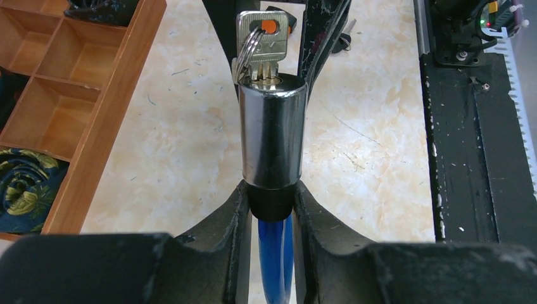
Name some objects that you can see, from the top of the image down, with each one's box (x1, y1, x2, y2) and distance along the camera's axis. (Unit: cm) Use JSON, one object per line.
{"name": "wooden compartment tray", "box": [0, 0, 167, 234], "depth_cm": 36.1}
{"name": "silver key", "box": [237, 11, 288, 81], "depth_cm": 9.1}
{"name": "dark floral cloth", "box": [0, 148, 68, 233], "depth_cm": 28.4}

